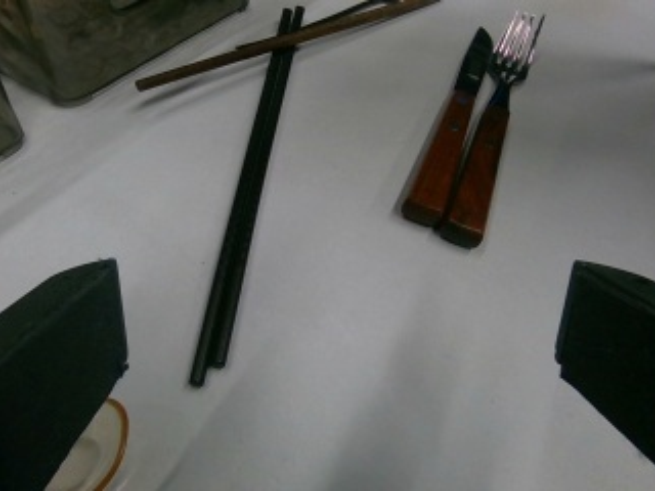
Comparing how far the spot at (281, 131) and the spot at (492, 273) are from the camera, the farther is the spot at (281, 131).
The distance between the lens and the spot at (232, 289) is 5.9 inches.
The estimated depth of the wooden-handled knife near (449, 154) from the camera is 7.9 inches.
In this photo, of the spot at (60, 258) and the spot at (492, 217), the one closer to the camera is the spot at (60, 258).
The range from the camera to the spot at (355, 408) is 5.3 inches.
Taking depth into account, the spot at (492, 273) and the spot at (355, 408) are 3.1 inches apart.
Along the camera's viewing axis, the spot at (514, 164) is 8.7 inches out.
